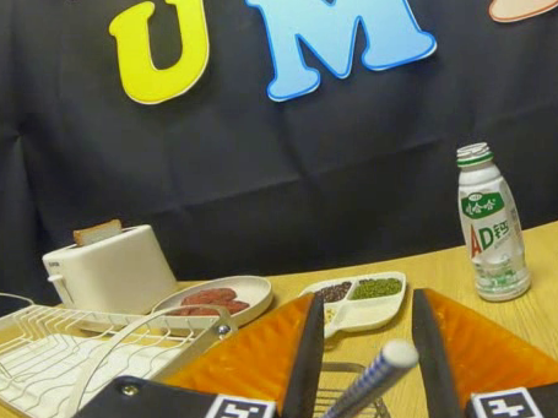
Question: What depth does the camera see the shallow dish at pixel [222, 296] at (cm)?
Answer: 63.9 centimeters

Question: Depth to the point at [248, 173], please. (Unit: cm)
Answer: 80.8 centimeters

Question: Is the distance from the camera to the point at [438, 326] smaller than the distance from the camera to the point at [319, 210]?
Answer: Yes

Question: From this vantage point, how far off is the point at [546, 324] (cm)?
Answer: 28.8 centimeters

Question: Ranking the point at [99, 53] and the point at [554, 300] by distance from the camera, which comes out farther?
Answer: The point at [99, 53]

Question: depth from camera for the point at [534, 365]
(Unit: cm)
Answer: 8.5 centimeters

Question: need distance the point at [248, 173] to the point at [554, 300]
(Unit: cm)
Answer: 61.8 centimeters

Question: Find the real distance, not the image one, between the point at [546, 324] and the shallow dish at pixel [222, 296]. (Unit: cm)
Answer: 47.6 centimeters

